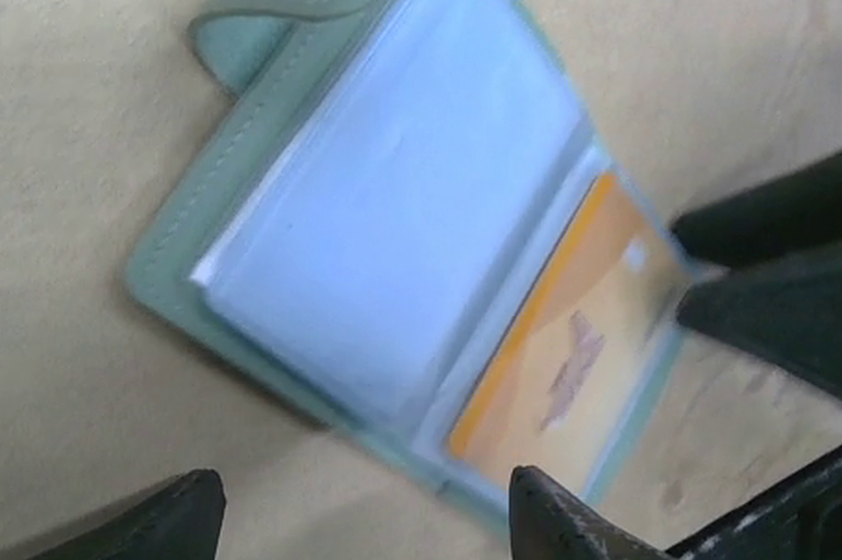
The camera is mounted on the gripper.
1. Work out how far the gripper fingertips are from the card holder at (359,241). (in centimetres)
roughly 5.1cm
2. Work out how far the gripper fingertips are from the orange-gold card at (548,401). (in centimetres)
roughly 6.7cm
